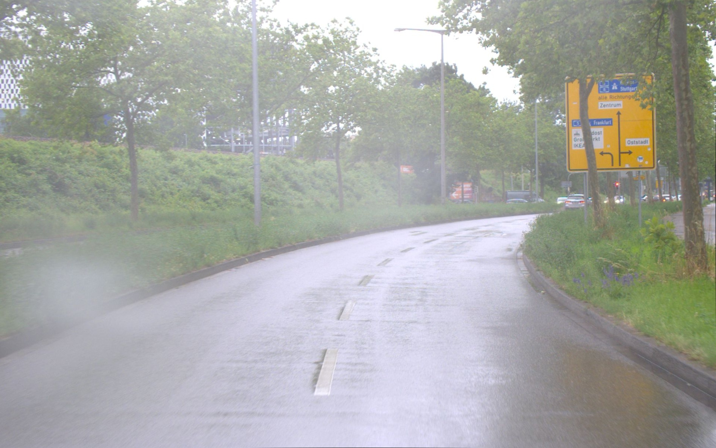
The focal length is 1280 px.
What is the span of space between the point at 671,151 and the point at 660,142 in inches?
17.2

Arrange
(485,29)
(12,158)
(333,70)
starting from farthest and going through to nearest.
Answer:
(12,158) > (333,70) > (485,29)

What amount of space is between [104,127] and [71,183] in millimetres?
24272

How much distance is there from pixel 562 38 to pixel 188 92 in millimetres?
33924

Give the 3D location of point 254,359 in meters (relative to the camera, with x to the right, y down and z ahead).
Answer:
(-0.92, 1.27, 11.71)

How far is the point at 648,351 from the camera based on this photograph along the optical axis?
1262 centimetres

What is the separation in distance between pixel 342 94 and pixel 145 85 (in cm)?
2100

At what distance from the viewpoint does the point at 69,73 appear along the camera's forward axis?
50.7 meters

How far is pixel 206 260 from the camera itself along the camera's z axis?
22.9 metres

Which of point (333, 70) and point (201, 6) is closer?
point (201, 6)

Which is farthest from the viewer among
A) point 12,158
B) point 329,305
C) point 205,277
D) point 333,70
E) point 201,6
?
point 12,158

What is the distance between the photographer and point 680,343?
11.9 meters

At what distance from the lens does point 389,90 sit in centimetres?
7996

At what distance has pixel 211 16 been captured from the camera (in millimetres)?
47698

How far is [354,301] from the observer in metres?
18.3

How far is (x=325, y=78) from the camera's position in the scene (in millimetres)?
67213

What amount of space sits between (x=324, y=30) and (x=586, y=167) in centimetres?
4044

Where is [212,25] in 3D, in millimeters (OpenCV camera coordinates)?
(-5400, -7270, 48184)

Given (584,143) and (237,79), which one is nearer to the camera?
(584,143)

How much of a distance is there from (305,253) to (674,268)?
45.0ft

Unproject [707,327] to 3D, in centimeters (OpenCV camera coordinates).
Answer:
(335, 102, 1216)

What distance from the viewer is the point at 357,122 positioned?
255 ft
